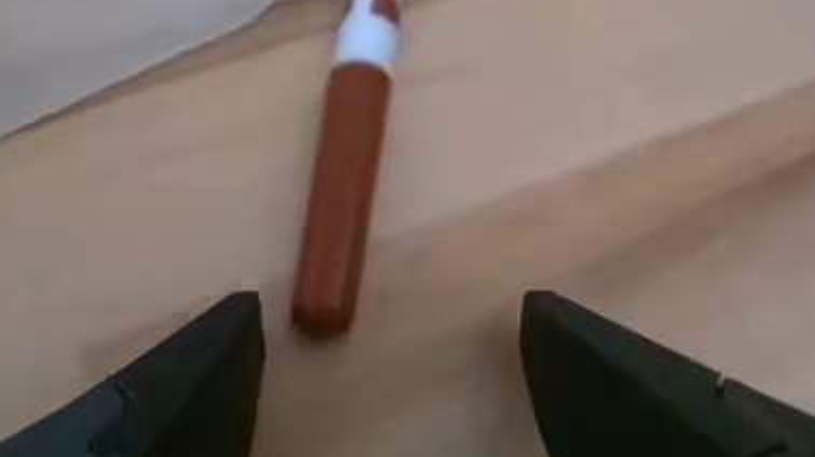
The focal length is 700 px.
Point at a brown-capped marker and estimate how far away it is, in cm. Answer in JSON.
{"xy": [361, 126], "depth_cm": 11.6}
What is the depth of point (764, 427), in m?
0.064
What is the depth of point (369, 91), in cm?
11.9
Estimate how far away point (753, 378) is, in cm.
11.3
